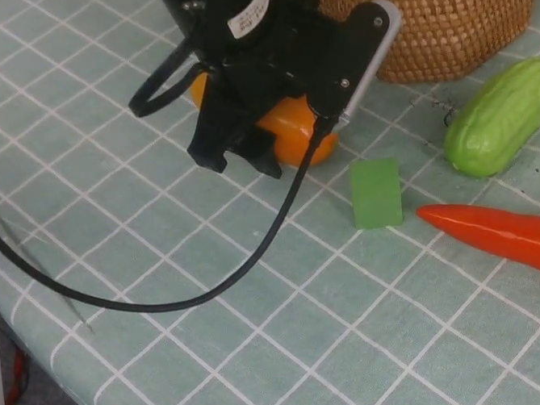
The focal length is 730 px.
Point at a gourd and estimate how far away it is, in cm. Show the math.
Pixel: (504, 113)
Opposite edges: (477, 92), (530, 137)
Size in pixels = sqrt((530 - 477)^2 + (137 - 92)^2) = 70 px
True size: about 5.1 cm
Distance from the camera = focal length * true size / size in pixels = 730 * 5.1 / 70 = 53.2 cm
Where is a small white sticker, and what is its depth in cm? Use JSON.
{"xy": [245, 20], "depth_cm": 40.9}
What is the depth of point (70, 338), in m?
0.49
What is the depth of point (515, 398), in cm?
44.4
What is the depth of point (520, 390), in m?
0.45
